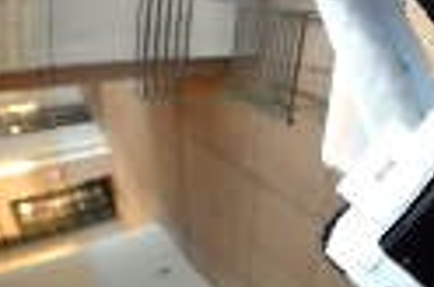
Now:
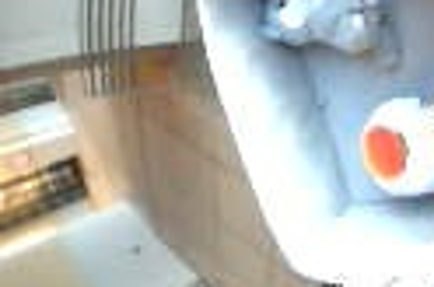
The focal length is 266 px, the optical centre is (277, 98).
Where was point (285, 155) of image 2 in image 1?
[387, 100]
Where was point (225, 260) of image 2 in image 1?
[257, 286]
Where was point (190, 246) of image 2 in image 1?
[221, 272]
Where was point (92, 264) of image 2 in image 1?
[117, 282]
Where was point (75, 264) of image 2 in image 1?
[99, 280]
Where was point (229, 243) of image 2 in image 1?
[264, 267]
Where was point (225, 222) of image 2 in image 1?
[262, 245]
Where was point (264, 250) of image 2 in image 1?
[301, 275]
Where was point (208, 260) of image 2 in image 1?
out of view
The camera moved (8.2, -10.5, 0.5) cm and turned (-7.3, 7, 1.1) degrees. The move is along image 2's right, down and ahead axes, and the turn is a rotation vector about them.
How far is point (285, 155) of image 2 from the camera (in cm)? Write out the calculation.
In image 1: (387, 100)
Lens distortion: small
Corrected for the turn = (387, 100) rotated by (7.3, -7, -1.1) degrees = (351, 65)
Parallax in y = 65 − 155 = -90 px
Pixels from centre = 65 − 98 = -33 px
Depth = (focal length × move down − pixels from centre × move ahead) ÷ parallax = (266 × (-10.5) − (-33) × 0.5) ÷ (-90) = (-2793 − (-16.5)) ÷ (-90) = -2776.5 ÷ (-90) = 30.9 cm
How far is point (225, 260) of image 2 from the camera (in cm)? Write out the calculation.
In image 1: (257, 286)
Lens distortion: too large to triangulate
Depth ≈ 230.4 cm
